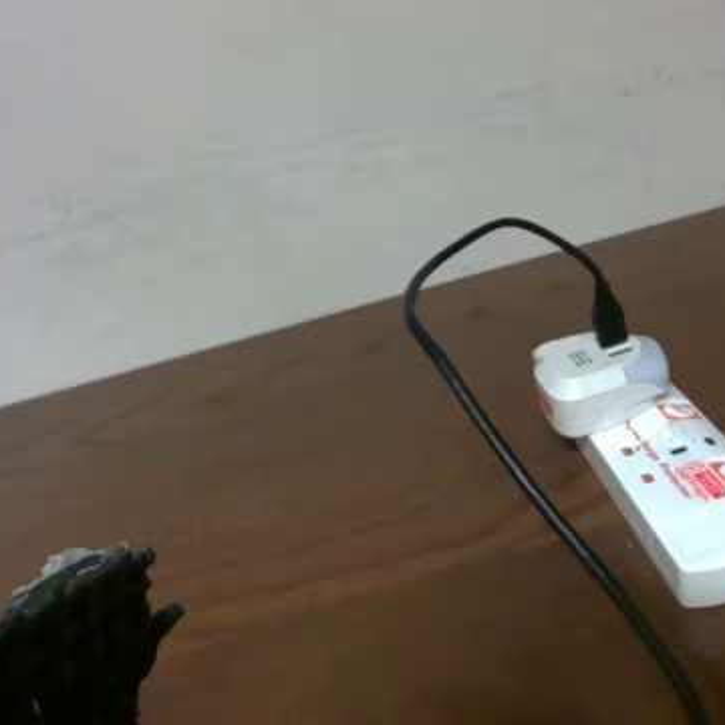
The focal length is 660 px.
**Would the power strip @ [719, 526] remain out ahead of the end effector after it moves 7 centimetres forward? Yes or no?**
Yes

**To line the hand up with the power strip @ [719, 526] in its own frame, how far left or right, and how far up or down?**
Right 11.0 centimetres; down 10.8 centimetres

